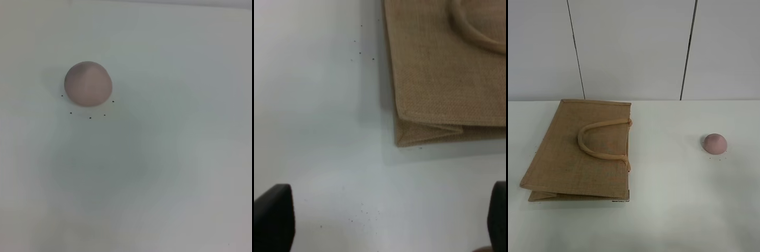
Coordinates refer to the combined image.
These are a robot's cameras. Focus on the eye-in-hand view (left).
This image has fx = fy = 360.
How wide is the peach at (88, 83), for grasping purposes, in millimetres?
67
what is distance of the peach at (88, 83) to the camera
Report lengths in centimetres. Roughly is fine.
48
